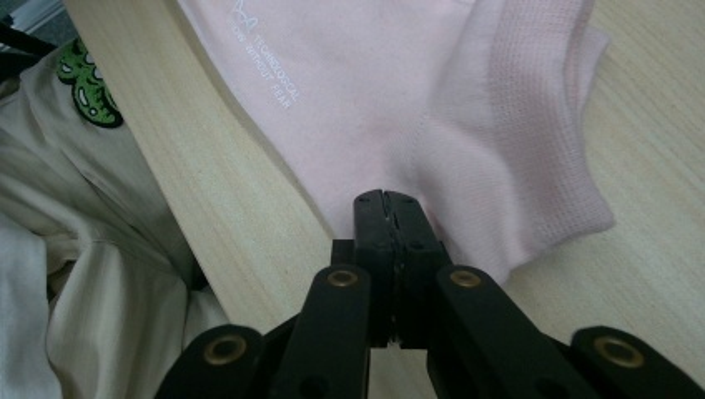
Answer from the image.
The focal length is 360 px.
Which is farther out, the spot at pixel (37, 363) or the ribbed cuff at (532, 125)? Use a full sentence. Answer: Between the spot at pixel (37, 363) and the ribbed cuff at (532, 125), the more distant from the lens is the spot at pixel (37, 363).
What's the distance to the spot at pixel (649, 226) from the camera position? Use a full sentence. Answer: The spot at pixel (649, 226) sits 10.2 centimeters from the camera.
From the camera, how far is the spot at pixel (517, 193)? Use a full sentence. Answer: From where the picture was taken, the spot at pixel (517, 193) is about 10.2 centimeters away.
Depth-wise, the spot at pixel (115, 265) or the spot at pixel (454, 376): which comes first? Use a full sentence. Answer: From the camera's viewpoint, the closer of the spot at pixel (115, 265) and the spot at pixel (454, 376) is the spot at pixel (454, 376).
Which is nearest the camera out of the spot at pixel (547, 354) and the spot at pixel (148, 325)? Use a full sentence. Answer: The spot at pixel (547, 354) and the spot at pixel (148, 325) differ in depth, and the closer of them is the spot at pixel (547, 354).
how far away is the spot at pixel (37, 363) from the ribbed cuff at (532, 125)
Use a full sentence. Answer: Going straight from the ribbed cuff at (532, 125) to the spot at pixel (37, 363) covers 21.2 centimeters.
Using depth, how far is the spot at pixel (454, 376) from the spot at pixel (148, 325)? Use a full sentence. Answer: The distance separating the spot at pixel (454, 376) and the spot at pixel (148, 325) is roughly 18.8 centimeters.
